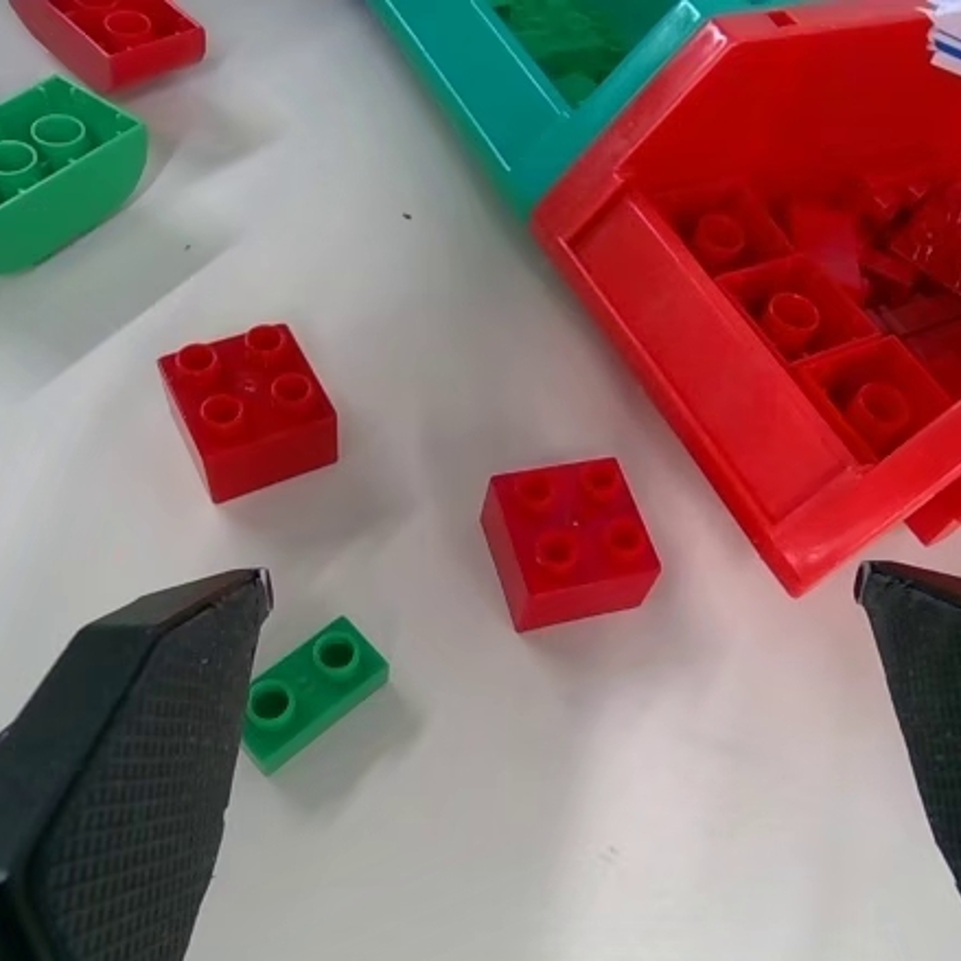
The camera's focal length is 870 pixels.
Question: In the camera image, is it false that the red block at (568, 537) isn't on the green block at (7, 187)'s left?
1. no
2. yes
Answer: 1.

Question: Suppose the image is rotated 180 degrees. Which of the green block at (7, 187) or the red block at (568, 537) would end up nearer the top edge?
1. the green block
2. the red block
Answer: 2.

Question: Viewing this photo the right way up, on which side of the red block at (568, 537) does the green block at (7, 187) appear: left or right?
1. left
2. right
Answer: 1.

